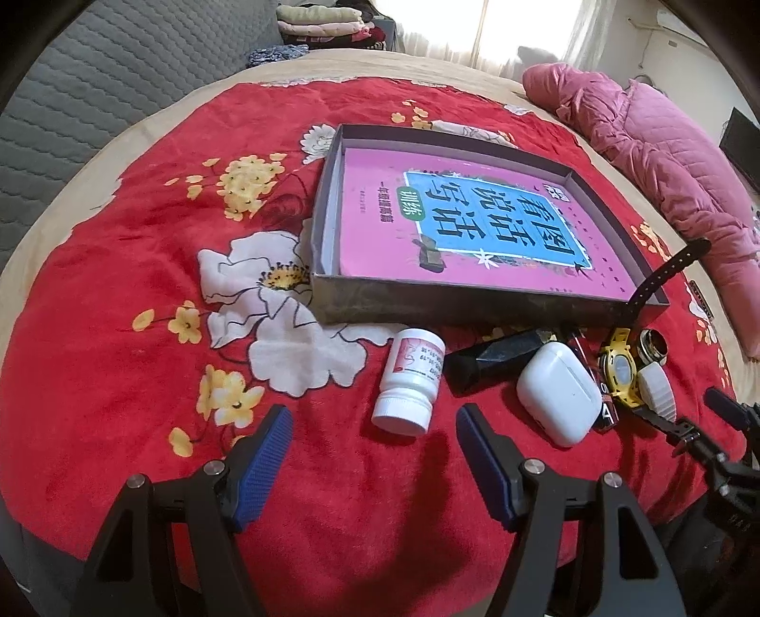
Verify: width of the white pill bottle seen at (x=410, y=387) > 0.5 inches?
Yes

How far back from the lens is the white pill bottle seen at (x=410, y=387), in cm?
12.5

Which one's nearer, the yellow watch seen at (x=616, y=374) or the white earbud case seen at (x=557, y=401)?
white earbud case

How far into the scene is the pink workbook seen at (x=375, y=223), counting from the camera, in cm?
20.3

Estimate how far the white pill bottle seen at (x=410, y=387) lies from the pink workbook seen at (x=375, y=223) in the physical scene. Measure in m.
0.130

